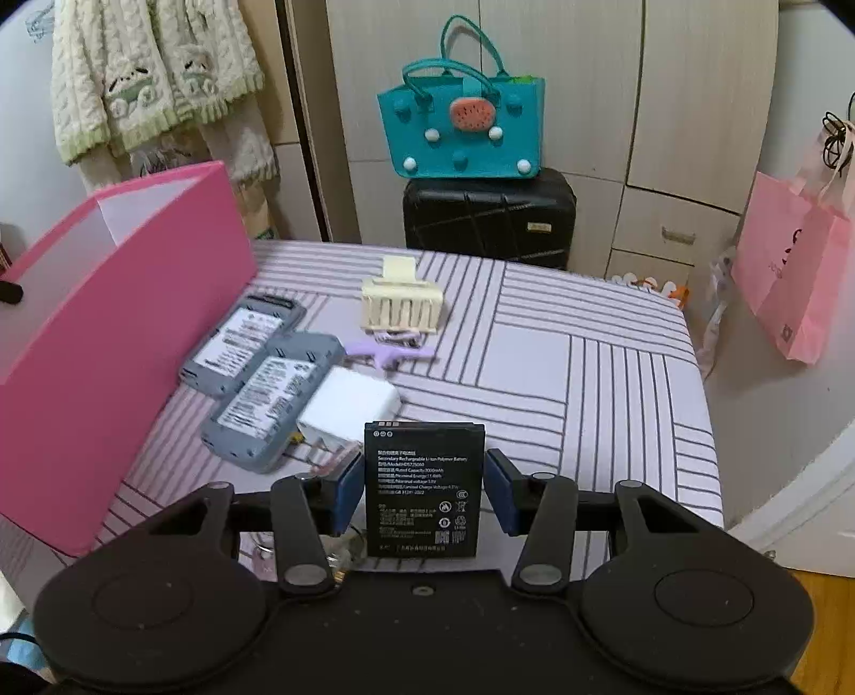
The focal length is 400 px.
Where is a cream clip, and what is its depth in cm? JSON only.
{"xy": [401, 304], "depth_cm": 25.9}
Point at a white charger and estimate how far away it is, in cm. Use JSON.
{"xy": [350, 406], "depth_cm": 21.5}
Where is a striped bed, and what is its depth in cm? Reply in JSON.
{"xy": [534, 342], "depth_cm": 26.8}
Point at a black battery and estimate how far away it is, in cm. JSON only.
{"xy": [424, 489], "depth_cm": 13.0}
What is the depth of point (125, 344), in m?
0.20
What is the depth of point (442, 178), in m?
0.76
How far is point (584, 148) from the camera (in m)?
0.78
